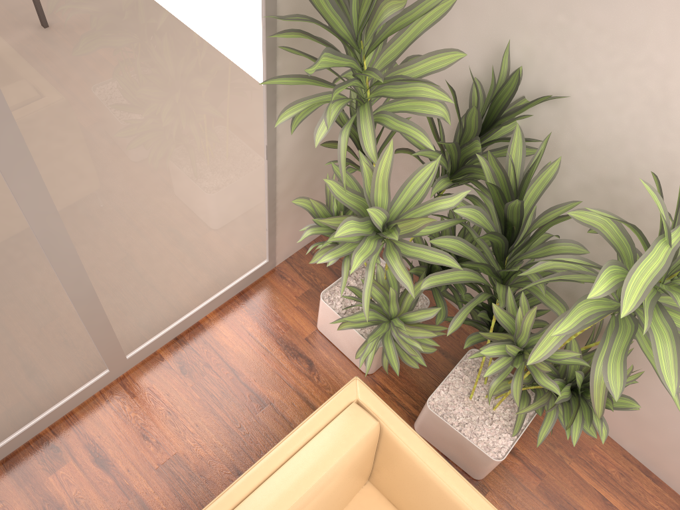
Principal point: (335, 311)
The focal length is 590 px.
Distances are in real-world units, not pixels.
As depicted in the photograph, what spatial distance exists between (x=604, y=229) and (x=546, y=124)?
0.82m

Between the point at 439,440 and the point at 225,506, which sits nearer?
the point at 225,506

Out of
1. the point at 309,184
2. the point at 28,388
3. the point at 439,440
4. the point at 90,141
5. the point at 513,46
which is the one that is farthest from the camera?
the point at 309,184

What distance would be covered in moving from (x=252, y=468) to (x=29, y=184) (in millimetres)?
1157

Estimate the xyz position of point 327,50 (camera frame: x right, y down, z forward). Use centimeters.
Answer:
(-2, -73, 164)

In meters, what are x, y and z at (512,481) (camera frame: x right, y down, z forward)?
(0.87, 0.83, 2.88)

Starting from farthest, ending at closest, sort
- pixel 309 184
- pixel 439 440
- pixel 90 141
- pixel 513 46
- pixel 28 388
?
1. pixel 309 184
2. pixel 439 440
3. pixel 28 388
4. pixel 513 46
5. pixel 90 141

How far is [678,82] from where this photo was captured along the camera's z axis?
5.99 feet

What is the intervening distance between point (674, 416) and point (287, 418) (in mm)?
1796

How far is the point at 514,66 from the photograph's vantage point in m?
2.21

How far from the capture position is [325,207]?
7.42 feet

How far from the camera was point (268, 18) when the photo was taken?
2.08 m

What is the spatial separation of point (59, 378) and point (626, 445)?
9.08 ft

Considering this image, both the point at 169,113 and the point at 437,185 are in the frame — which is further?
the point at 437,185

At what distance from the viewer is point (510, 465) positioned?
2.92 m

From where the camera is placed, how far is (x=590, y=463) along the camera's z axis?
296cm

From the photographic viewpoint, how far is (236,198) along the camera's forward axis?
105 inches

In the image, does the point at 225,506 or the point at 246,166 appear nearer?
the point at 225,506

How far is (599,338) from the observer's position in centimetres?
270

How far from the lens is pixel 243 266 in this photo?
314cm

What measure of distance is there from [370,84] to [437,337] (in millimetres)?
1636

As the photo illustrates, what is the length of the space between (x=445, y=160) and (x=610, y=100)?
2.03ft

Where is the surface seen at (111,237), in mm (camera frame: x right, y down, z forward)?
(-862, -286, 2250)
